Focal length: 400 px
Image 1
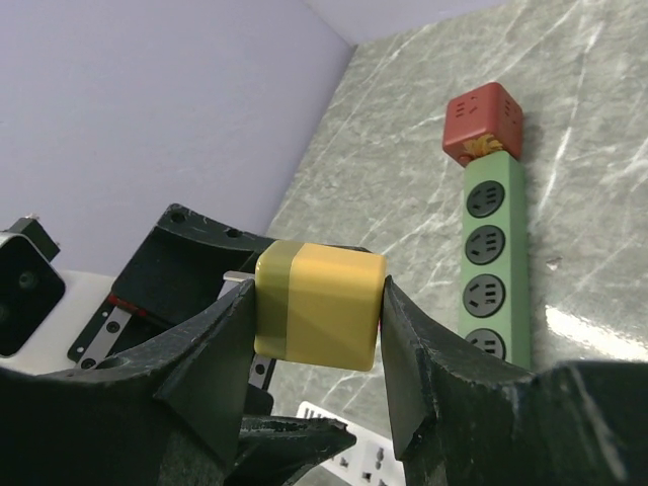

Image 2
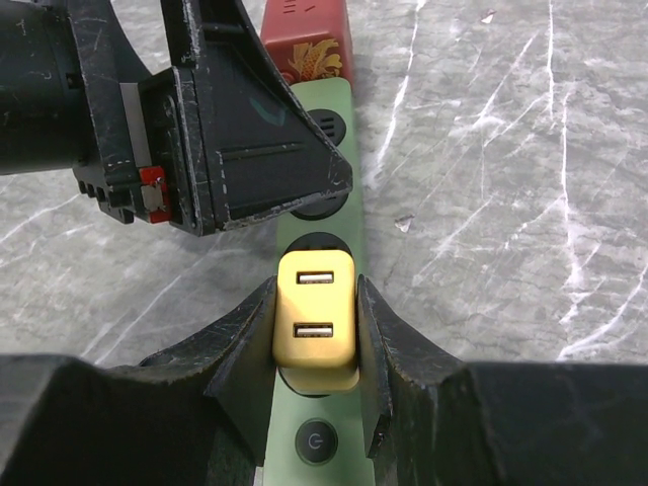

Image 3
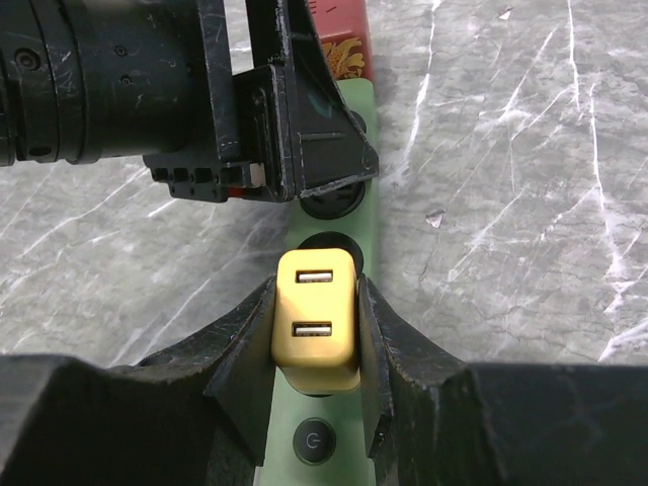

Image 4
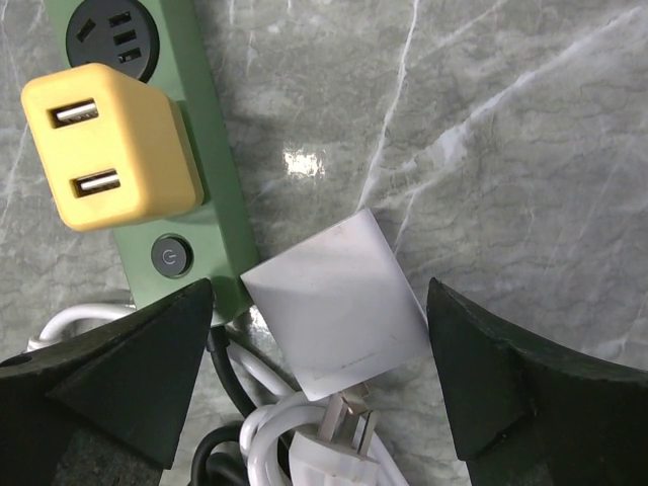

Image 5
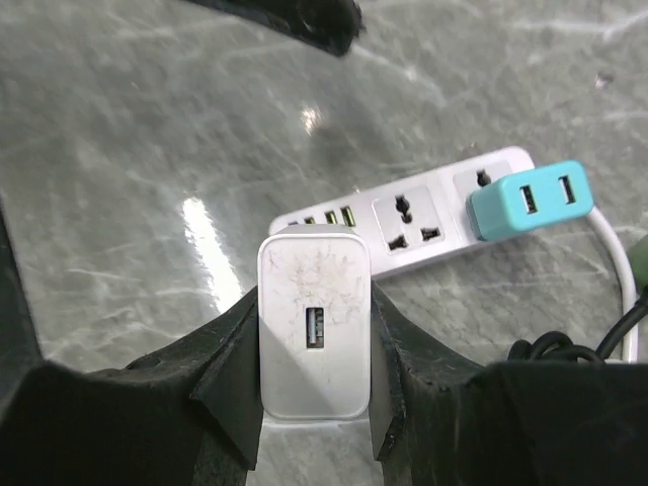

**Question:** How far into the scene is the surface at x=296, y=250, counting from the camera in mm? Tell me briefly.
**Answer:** That's 110 mm.

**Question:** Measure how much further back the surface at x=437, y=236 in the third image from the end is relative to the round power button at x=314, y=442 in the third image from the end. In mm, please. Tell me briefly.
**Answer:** That's about 145 mm.

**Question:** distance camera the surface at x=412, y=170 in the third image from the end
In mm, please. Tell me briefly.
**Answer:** I'd estimate 227 mm.

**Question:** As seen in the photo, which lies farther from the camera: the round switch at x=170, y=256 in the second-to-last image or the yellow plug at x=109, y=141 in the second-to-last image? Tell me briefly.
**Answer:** It would be the round switch.

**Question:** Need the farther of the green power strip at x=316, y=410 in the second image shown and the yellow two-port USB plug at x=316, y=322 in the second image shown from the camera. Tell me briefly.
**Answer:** It's the yellow two-port USB plug.

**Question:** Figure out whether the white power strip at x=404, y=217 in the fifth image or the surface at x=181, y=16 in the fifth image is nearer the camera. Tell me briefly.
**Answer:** The white power strip at x=404, y=217 in the fifth image is the nearer one.

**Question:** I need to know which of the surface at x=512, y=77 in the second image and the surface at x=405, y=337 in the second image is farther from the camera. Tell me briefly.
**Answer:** The surface at x=512, y=77 in the second image, I'd say.

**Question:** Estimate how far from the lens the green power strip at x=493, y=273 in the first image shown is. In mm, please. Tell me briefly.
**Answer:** Its depth is about 319 mm.

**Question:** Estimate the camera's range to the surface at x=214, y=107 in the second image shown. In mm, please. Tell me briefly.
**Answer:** The camera is 130 mm from the surface at x=214, y=107 in the second image shown.

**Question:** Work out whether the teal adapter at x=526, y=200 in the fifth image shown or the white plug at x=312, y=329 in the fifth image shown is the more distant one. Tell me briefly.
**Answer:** Farther: the teal adapter

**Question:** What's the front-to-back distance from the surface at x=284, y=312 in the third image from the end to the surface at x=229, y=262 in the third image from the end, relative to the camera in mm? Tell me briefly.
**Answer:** The gap is 115 mm.

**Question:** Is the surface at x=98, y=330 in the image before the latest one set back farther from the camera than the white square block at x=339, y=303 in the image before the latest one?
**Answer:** no

